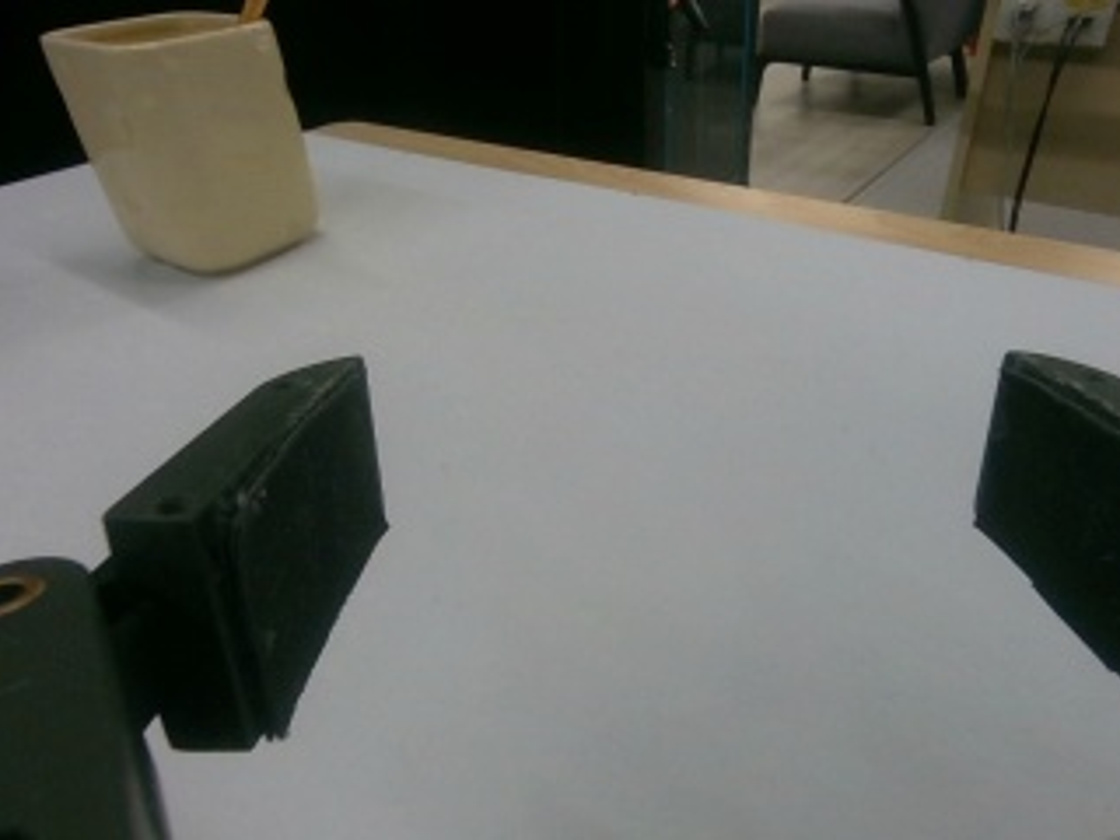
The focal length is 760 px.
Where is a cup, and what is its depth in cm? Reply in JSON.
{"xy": [169, 78], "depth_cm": 33.7}
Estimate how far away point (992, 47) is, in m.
1.341
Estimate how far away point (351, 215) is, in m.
0.464
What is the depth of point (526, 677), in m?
0.191
